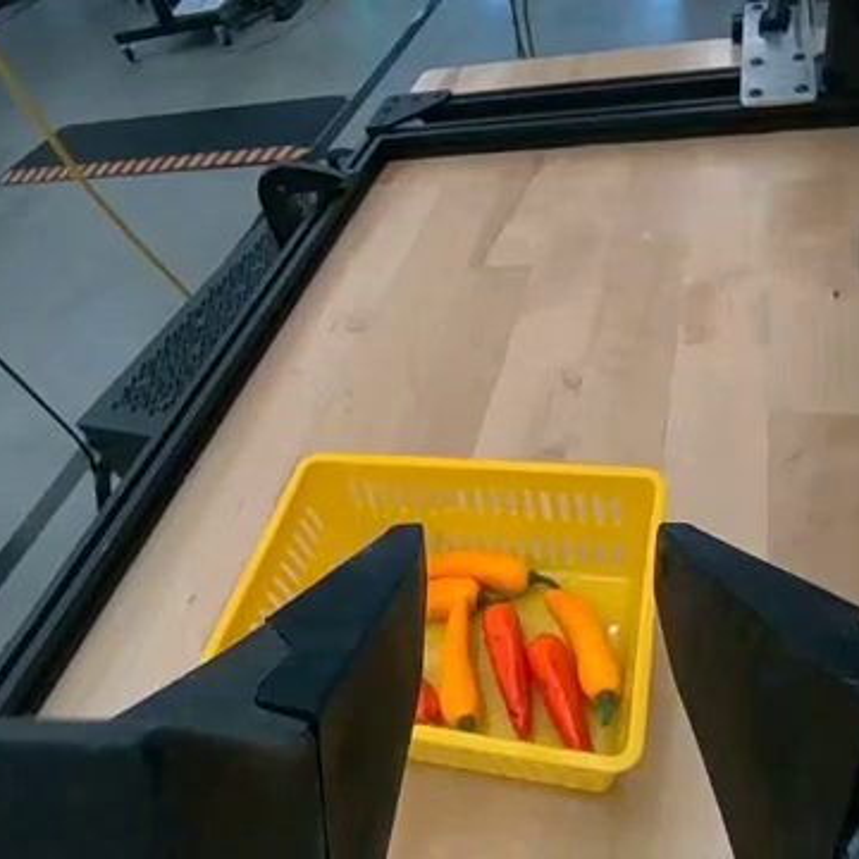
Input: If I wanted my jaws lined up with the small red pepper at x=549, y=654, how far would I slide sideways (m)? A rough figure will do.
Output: right by 0.02 meters
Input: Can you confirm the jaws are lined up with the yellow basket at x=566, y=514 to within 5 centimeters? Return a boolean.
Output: false
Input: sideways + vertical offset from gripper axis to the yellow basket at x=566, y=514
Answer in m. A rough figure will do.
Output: right by 0.03 meters and down by 0.08 meters
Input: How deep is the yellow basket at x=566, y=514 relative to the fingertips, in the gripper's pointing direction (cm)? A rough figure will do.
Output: 18 centimeters
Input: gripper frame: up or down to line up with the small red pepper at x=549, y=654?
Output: down
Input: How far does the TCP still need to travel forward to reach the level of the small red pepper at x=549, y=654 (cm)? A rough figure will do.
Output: 15 centimeters
